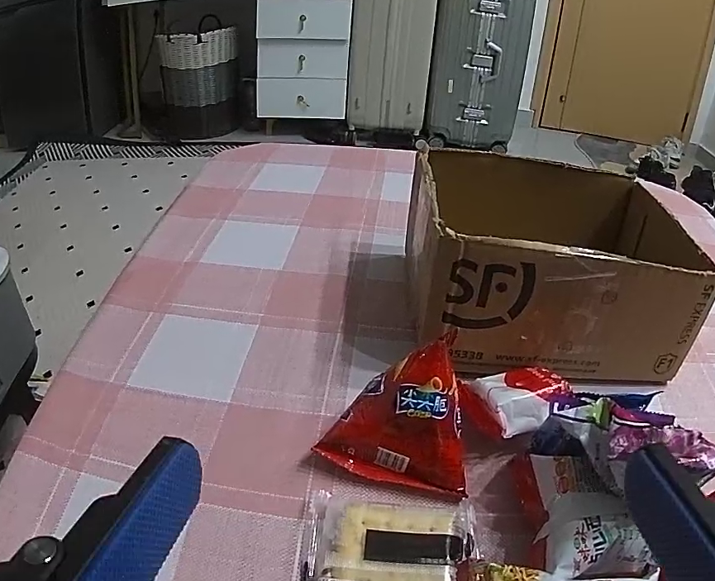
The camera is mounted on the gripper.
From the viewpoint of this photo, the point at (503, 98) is 218.1 centimetres away.
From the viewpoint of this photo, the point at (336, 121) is 237.8 centimetres away.
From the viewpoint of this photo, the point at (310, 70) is 218.2 centimetres away.
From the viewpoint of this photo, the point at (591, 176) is 48.3 centimetres away.
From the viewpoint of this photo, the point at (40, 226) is 169.7 centimetres away.
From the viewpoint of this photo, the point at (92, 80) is 212.4 centimetres away.
